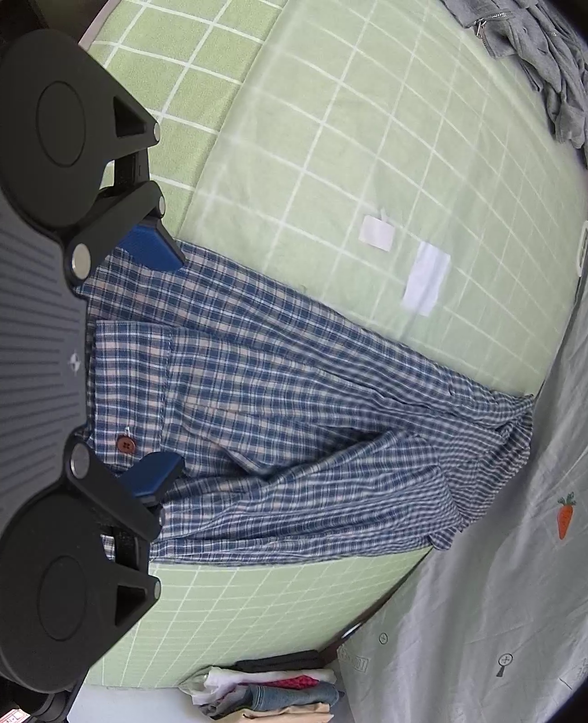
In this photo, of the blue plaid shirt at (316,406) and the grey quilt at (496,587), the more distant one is the grey quilt.
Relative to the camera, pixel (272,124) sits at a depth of 6.5 inches.
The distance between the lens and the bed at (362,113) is 6.9 inches.
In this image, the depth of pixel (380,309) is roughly 9.5 inches.
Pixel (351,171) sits 7.5 inches from the camera.
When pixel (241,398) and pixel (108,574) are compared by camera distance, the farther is pixel (241,398).
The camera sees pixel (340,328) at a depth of 8.4 inches.
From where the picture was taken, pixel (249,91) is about 6.0 inches away.
